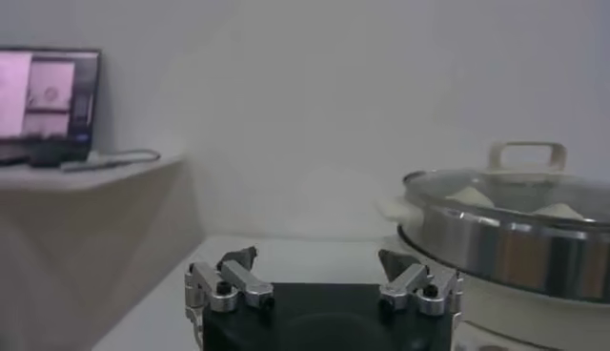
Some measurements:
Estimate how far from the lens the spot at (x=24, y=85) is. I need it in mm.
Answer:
816 mm
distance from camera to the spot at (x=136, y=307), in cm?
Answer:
49.3 cm
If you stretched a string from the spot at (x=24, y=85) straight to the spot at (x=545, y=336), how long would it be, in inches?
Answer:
45.9 in
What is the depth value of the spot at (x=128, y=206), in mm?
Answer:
849 mm
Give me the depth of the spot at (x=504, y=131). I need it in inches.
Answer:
29.2 in
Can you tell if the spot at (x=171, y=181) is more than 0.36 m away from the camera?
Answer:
yes
